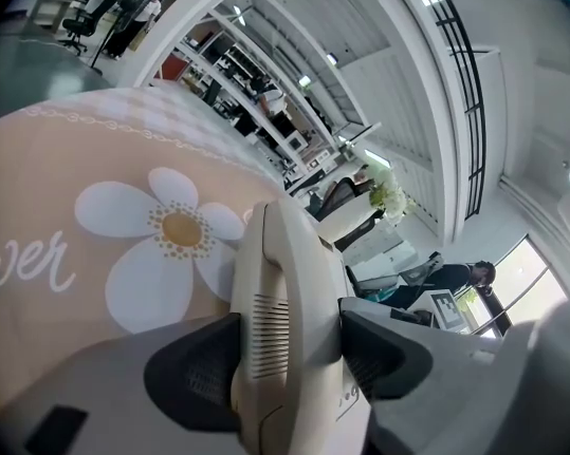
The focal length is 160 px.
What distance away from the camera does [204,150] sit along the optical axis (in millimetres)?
254

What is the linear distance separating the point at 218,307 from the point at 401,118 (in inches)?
130.60

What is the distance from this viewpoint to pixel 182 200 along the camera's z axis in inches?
6.20

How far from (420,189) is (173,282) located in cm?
426.2

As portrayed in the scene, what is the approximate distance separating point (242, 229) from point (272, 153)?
2.24 meters

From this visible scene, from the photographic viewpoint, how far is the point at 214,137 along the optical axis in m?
0.31

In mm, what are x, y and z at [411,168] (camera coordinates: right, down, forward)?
(2638, -1265, 2683)

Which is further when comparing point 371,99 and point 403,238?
point 403,238

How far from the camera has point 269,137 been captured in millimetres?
2150

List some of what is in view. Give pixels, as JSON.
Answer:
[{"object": "handset", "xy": [278, 309]}]

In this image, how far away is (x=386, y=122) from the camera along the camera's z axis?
2466 mm

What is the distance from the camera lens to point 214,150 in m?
0.28

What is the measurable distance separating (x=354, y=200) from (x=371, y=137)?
427.6 cm

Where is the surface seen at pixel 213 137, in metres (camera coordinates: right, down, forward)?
(-0.158, -0.196, 0.310)

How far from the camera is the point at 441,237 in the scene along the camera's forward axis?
97.81 inches

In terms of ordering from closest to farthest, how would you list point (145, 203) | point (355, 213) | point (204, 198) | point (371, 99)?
point (145, 203), point (204, 198), point (355, 213), point (371, 99)

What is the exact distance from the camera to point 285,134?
6.834 ft
